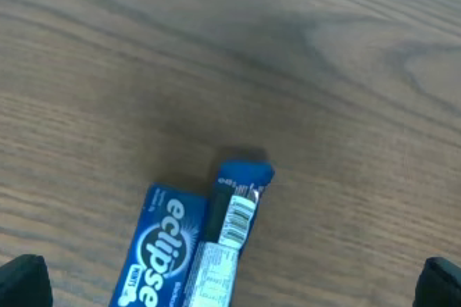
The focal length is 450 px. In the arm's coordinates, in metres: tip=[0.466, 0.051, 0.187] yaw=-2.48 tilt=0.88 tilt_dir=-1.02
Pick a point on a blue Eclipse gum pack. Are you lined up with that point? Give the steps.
Blue Eclipse gum pack: pixel (147, 295)
Where the gripper would land if lowered straight down: (187, 304)
Offset right in the image ≈ -0.022 m
Offset up in the image ≈ 0.004 m
Image right, in the arm's axes = (cos(yaw), sin(yaw)) = (cos(-2.48), sin(-2.48)) = (-0.789, -0.614)
Image up, in the arm's axes = (-sin(yaw), cos(yaw)) = (0.614, -0.789)
Move = offset right × image right + offset up × image up = -0.022 × (-0.789, -0.614) + 0.004 × (0.614, -0.789) = (0.020, 0.010) m
Target = tip + move = (0.466, 0.051) + (0.020, 0.010) = (0.486, 0.061) m
Length of the move = √(0.020² + 0.010²) = 0.022 m
Lined up (within 0.02 m)? 0.022 ≥ 0.02, so no
